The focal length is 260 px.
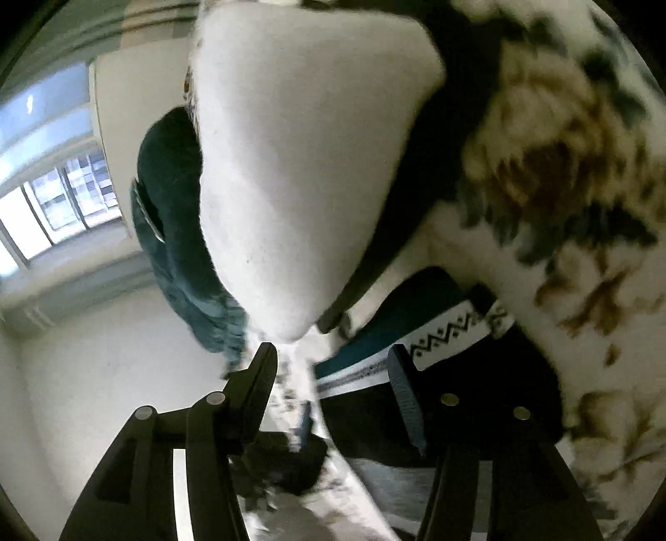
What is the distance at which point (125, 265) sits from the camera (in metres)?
1.409

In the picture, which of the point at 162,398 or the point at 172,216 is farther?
the point at 162,398

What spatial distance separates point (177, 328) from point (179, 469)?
3.670 feet

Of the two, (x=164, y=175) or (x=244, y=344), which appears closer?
(x=164, y=175)

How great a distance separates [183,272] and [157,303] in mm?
1729

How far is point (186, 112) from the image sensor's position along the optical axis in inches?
20.89

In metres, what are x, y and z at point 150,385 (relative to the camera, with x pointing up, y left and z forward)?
(-0.790, 1.415, 1.409)

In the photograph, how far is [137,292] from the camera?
5.415 ft

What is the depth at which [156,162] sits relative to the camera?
19.67 inches

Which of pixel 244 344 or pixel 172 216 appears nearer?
pixel 172 216

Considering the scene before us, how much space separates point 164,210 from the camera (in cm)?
48.1

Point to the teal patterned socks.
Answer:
[416,328]

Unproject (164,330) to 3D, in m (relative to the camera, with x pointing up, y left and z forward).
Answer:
(-0.396, 1.375, 1.649)

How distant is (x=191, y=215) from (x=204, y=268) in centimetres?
11.5

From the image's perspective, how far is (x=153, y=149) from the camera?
0.508 meters

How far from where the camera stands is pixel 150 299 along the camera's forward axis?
169.0 cm

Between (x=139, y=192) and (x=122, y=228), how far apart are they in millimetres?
1204

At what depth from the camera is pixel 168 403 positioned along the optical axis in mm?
1415
